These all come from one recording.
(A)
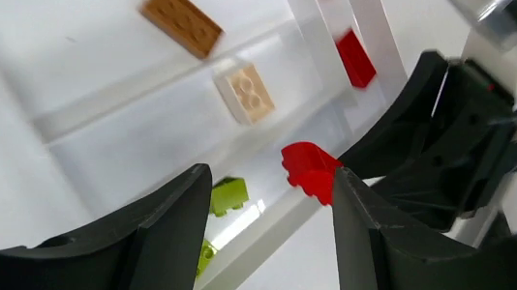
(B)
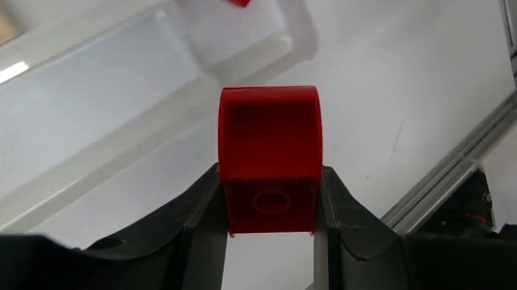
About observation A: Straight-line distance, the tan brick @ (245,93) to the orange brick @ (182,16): 0.08 meters.
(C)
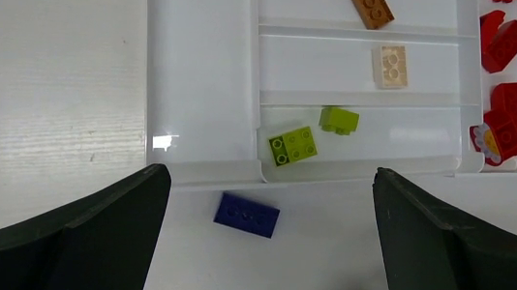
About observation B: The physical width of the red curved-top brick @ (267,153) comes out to 0.03 meters.
